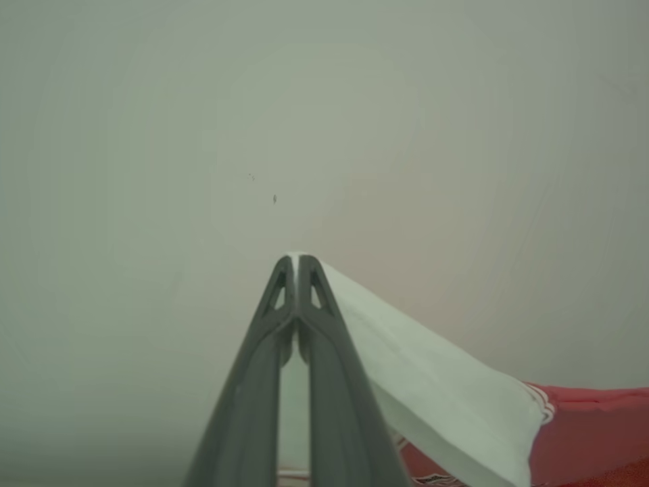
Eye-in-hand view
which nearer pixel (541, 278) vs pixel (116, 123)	pixel (116, 123)
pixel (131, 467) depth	37cm
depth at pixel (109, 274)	31cm
